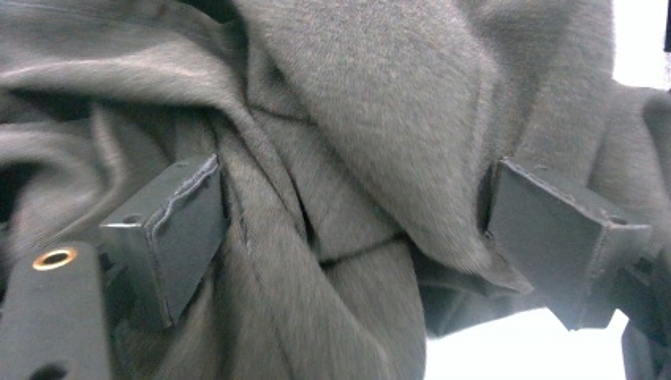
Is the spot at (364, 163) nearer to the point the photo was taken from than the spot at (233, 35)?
Yes
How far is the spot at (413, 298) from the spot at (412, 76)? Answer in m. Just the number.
0.067
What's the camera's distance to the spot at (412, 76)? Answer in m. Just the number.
0.094
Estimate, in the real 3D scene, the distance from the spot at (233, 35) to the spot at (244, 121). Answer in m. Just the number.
0.046
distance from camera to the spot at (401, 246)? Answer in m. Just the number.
0.115
